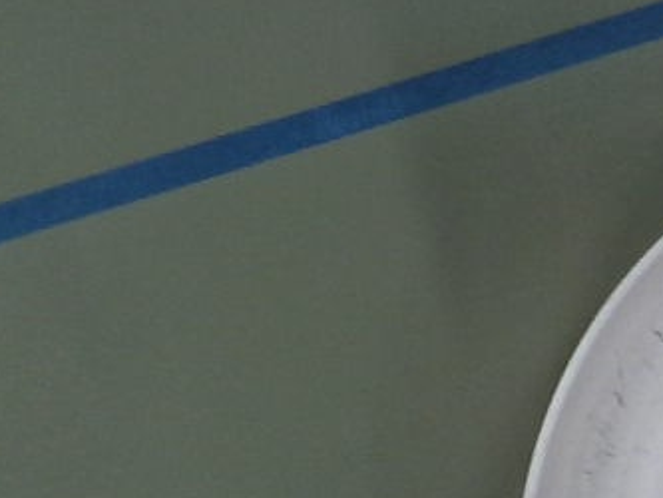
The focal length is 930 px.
[request] i need the depth for point <184, 44>
Answer in centimetres.
[reply] 25.3cm.
[request] I want to know how far point <90, 345> is from point <80, 16>. Answer in centimetres.
[reply] 8.7cm.
[request] Estimate the camera's range to point <90, 345>. Answer in centimetres.
[reply] 24.9cm.
[request] camera to point <82, 4> distance pls
Answer in centimetres.
[reply] 25.4cm.
[request] Depth reading at point <110, 176>, in centimetres?
[reply] 25.1cm.
[request] depth from camera for point <80, 16>
Answer in centimetres.
[reply] 25.4cm.
[request] What distance separates point <616, 74> from the camera, in centimetres?
[reply] 25.0cm.
